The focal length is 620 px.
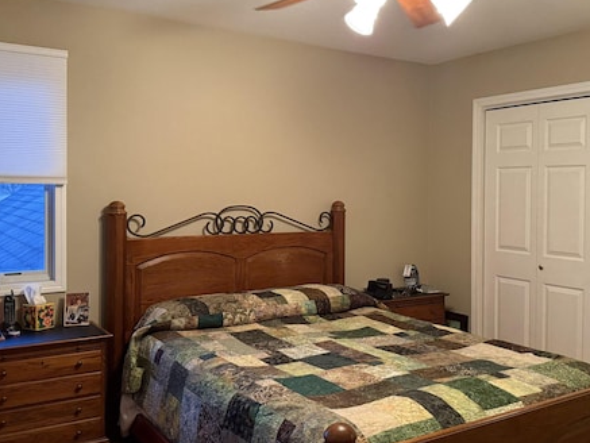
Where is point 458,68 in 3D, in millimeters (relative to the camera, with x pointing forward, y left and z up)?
(4636, -1254, 1176)

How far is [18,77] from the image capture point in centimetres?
330

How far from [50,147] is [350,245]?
2.15 metres

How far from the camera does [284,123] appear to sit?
4202mm

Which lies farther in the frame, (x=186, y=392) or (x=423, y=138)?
(x=423, y=138)

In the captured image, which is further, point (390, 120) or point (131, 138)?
point (390, 120)

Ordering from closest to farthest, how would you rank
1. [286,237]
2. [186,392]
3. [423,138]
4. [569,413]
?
[569,413], [186,392], [286,237], [423,138]

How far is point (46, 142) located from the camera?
337cm

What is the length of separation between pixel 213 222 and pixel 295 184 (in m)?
0.65

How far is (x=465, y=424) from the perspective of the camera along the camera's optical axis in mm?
2011

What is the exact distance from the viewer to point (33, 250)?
3513mm

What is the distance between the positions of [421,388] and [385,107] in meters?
2.79

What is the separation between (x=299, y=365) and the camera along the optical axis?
2.70 metres

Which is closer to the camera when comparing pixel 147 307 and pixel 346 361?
pixel 346 361

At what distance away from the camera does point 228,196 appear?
401 centimetres

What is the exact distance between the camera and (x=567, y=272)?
3970 millimetres

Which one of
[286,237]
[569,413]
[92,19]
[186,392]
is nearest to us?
[569,413]

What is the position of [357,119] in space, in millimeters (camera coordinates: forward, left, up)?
(4525, -461, 757)

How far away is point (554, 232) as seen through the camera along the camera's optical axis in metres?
4.04

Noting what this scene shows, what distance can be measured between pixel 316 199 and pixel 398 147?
0.87m

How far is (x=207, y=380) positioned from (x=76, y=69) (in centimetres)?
194

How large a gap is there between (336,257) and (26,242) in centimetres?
199

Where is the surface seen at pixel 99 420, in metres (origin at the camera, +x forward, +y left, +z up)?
(3.22, 0.99, -1.01)
